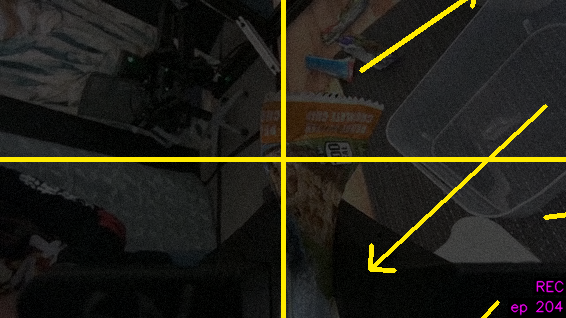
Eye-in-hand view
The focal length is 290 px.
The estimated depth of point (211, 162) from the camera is 2.8 m.
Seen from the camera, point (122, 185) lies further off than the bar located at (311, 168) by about 2.1 m.
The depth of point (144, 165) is 2.4 m.
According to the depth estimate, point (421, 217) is 0.3 m from the camera.
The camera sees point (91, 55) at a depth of 2.4 m.
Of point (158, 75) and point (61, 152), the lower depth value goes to point (158, 75).
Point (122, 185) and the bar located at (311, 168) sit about 2.4 m from each other.
